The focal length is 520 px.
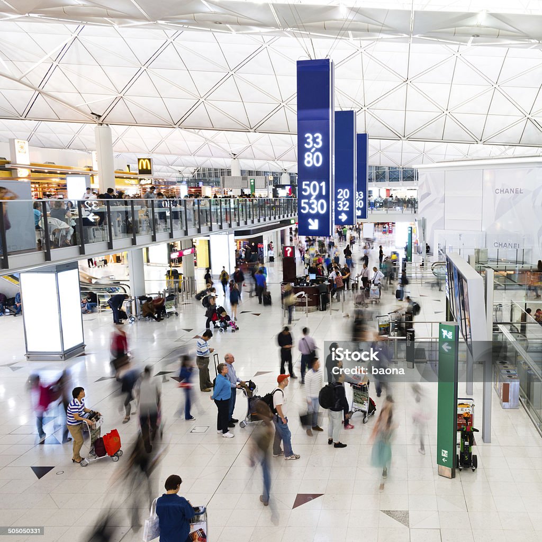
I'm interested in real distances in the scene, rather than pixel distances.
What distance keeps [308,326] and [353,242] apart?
4160cm

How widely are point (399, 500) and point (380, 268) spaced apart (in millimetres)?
23757

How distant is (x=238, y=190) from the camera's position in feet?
205

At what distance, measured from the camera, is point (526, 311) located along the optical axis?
14734 millimetres

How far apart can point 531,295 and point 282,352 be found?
8916 mm

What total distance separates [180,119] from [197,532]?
3689 cm

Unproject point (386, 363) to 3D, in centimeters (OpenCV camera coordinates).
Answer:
(287, 230, 1285)

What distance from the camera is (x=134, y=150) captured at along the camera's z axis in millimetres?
59094

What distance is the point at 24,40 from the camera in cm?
3130

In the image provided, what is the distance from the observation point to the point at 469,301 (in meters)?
10.1

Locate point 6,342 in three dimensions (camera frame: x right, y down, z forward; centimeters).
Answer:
(-1017, 273, 1981)

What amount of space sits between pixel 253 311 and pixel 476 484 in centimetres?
1621

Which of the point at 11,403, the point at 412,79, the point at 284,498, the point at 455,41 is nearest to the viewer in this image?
the point at 284,498

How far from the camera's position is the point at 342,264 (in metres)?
39.0

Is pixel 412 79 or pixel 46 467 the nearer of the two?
pixel 46 467

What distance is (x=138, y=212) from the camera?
18.0m

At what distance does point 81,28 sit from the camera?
30.2m

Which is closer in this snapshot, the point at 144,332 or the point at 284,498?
the point at 284,498

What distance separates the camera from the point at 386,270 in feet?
98.3

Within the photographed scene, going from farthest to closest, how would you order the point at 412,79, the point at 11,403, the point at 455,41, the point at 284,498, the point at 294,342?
1. the point at 412,79
2. the point at 455,41
3. the point at 294,342
4. the point at 11,403
5. the point at 284,498

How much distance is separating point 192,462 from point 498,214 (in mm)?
25801

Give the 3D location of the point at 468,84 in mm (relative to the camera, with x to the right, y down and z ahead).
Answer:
(12697, -12015, 33219)

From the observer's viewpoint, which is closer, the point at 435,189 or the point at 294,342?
the point at 294,342
